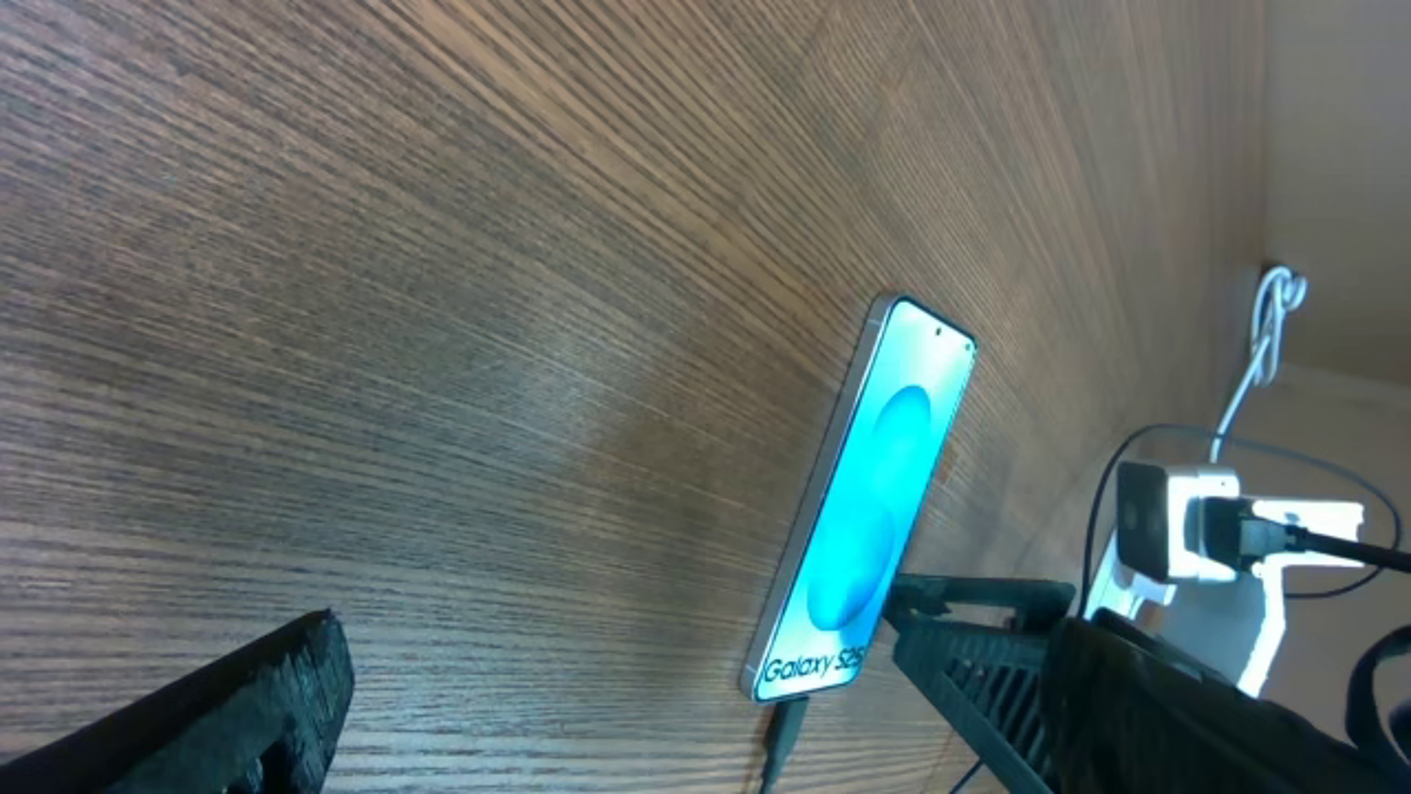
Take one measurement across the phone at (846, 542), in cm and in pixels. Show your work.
Physical span: about 14.5 cm
Edges: (790, 696), (932, 311)
Span in pixels = sqrt((932 - 790)^2 + (696 - 311)^2) = 410 px
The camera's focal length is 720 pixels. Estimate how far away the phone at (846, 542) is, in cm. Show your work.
Distance from the camera = focal length * physical span / span in pixels = 720 * 14.5 / 410 = 25.5 cm
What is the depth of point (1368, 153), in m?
0.55
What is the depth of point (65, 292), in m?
0.10
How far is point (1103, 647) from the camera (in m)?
0.08
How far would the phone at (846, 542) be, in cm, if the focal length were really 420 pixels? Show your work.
Distance from the camera = focal length * physical span / span in pixels = 420 * 14.5 / 410 = 14.9 cm
